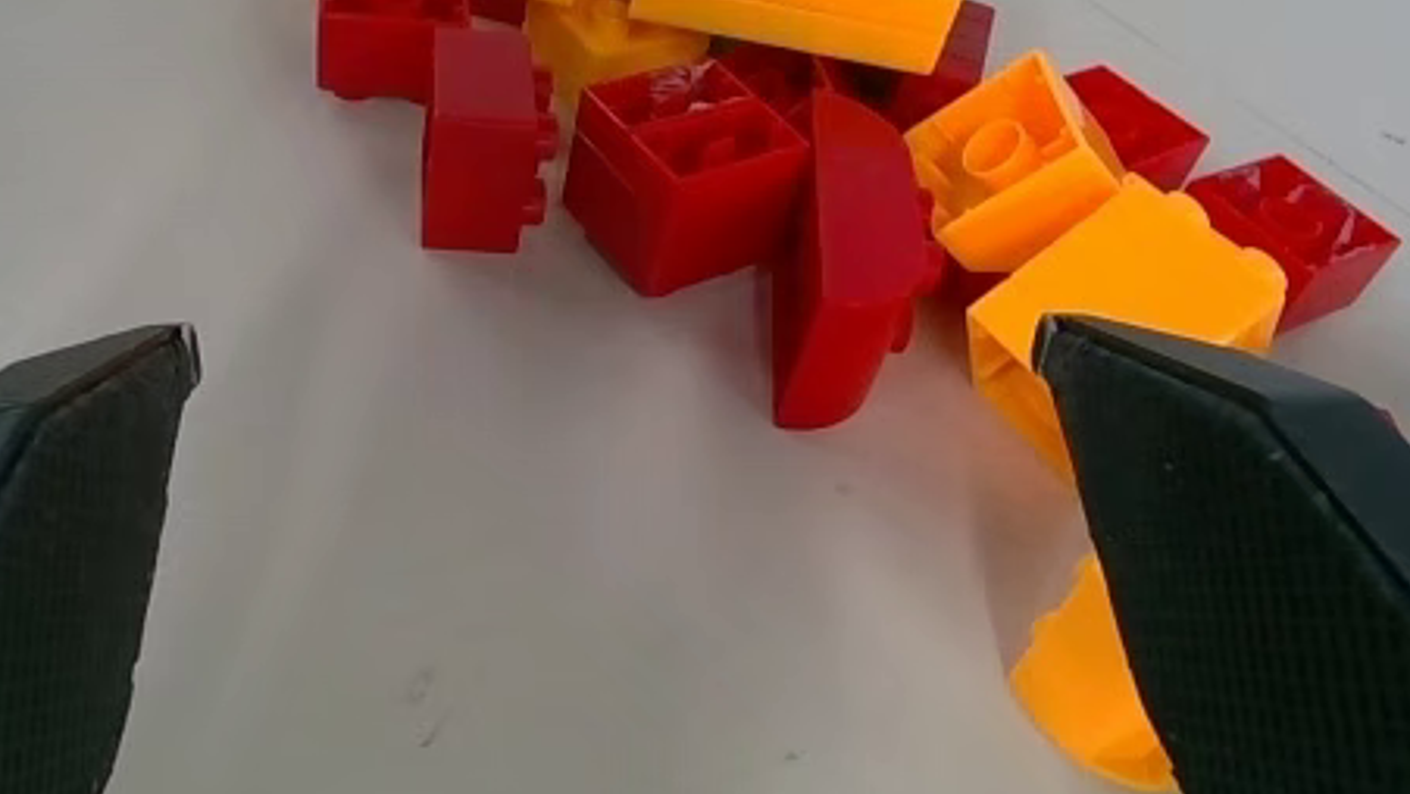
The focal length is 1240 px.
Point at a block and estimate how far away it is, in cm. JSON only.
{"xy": [1267, 204], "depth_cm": 22.4}
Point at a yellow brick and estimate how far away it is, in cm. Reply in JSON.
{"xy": [1142, 264], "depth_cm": 18.7}
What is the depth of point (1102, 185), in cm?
20.0
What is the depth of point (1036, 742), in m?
0.171
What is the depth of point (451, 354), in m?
0.209
